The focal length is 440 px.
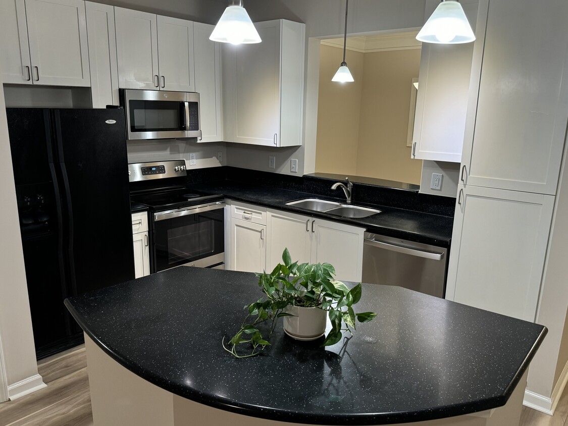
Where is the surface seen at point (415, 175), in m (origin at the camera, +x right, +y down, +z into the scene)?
(1.80, -0.51, 5.98)

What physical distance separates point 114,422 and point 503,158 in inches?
89.1

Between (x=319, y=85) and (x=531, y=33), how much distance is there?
3455 mm

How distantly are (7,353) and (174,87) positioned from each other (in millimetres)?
2342

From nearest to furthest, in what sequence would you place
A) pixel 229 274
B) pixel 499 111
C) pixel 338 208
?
pixel 229 274
pixel 499 111
pixel 338 208

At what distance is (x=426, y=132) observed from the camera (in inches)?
115

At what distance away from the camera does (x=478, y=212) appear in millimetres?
2512

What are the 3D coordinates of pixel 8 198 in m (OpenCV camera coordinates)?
(-1.48, -0.08, 2.35)

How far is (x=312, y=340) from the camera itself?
1.41m

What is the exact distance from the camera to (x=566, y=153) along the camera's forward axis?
218cm

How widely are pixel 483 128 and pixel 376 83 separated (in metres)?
3.88

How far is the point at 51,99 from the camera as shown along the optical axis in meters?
3.30

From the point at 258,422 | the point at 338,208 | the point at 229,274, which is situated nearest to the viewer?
the point at 258,422

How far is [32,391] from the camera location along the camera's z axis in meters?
2.57

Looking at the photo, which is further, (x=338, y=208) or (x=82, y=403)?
(x=338, y=208)

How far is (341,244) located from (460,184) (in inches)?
38.1

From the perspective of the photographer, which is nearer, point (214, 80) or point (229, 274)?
point (229, 274)

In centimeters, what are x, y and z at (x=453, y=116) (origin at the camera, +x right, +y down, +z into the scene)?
(108, -61, 279)

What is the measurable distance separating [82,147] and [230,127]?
1595mm

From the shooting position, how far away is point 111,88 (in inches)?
131

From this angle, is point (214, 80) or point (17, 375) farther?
point (214, 80)

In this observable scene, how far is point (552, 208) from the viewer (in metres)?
2.26

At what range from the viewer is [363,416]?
108 cm
